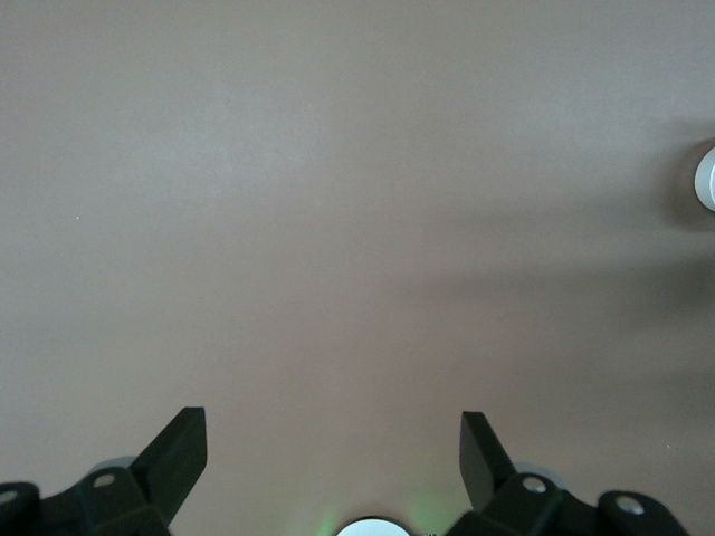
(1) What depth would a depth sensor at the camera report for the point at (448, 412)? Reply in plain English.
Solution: The depth is 67.0 centimeters.
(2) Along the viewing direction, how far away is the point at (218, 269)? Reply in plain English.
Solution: Close to 63.0 centimeters.
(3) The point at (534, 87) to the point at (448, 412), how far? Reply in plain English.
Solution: About 48.3 centimeters.
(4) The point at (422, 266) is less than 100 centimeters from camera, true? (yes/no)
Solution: Yes
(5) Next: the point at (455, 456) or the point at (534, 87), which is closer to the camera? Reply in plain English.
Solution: The point at (534, 87) is in front.
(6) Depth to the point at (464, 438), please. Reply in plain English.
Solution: Roughly 14.6 centimeters.
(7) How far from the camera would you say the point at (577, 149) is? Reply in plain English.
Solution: The point at (577, 149) sits about 58.6 centimeters away.
